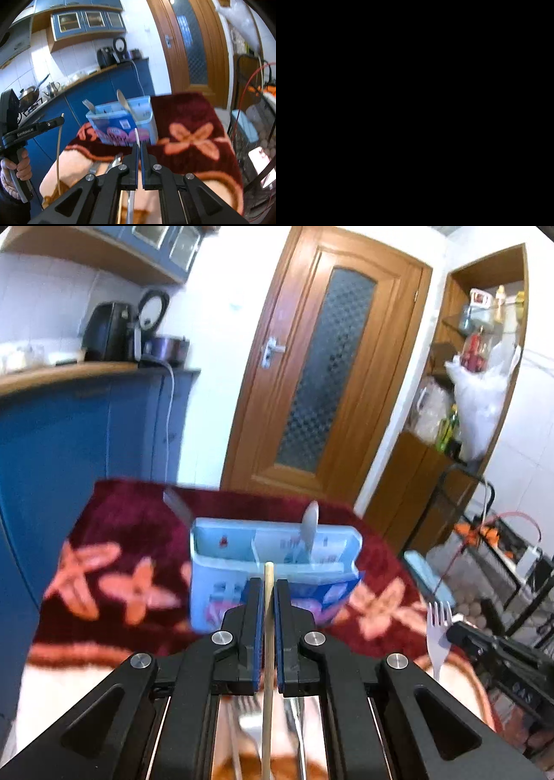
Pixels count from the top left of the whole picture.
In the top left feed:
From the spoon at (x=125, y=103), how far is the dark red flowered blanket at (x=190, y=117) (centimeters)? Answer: 21.2
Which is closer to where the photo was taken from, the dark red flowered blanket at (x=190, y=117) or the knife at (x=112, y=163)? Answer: knife
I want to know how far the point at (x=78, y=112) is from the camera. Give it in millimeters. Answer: 736
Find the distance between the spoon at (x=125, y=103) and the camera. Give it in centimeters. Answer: 27.6
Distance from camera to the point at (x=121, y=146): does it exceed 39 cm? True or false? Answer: false
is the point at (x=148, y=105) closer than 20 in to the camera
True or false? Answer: true
